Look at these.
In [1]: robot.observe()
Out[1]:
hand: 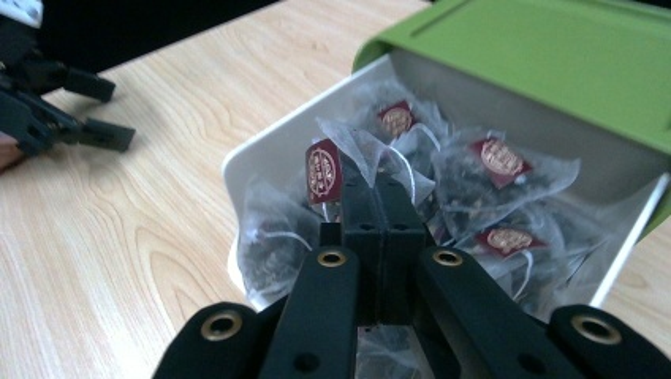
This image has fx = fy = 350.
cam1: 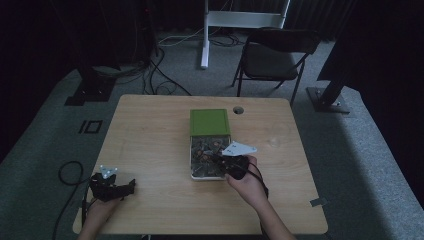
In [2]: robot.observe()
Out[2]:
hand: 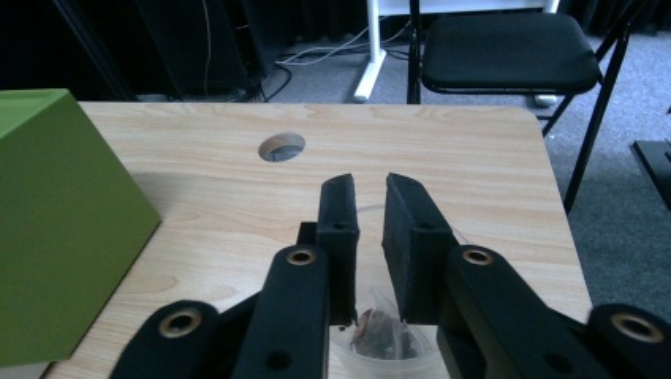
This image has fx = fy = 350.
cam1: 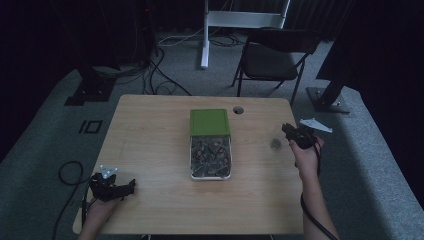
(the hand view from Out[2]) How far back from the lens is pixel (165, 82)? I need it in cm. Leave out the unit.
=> 151.7
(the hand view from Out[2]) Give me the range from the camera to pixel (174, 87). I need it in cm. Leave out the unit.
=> 152.6
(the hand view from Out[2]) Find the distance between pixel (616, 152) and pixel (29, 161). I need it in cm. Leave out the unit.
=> 142.5
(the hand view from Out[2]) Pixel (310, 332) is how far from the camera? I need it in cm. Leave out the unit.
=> 5.1
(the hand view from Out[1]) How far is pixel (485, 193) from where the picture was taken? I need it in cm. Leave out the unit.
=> 13.3
